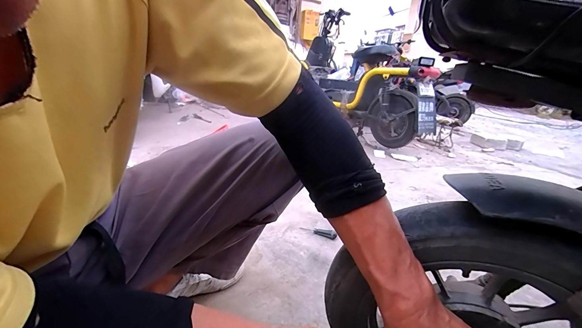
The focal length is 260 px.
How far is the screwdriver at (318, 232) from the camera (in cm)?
86.8
